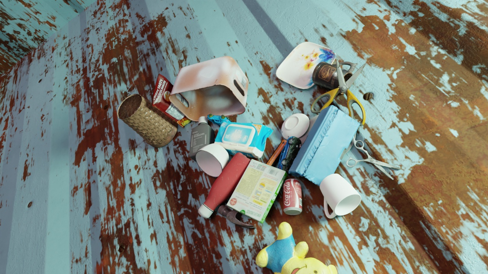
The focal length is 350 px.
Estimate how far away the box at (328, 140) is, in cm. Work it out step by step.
Edge pixels: (344, 112), (307, 179)
True span ≈ 22.8 cm
Span in the image = √((344 − 307)² + (179 − 112)²) = 77 px
Depth = focal length × true span / span in the image = 350 × 22.8 / 77 = 103.6 cm
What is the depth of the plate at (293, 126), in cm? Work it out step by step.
Edge pixels: (281, 126), (309, 126)
True span ≈ 9.0 cm
Span in the image = 309 − 281 = 28 px
Depth = focal length × true span / span in the image = 350 × 9.0 / 28 = 112.5 cm
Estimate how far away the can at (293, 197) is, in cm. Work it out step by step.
Edge pixels: (291, 178), (293, 215)
True span ≈ 10.8 cm
Span in the image = √((293 − 291)² + (215 − 178)²) = 37 px
Depth = focal length × true span / span in the image = 350 × 10.8 / 37 = 102.2 cm
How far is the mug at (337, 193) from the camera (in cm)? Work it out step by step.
Edge pixels: (334, 173), (344, 215)
True span ≈ 11.8 cm
Span in the image = √((344 − 334)² + (215 − 173)²) = 43 px
Depth = focal length × true span / span in the image = 350 × 11.8 / 43 = 96.0 cm
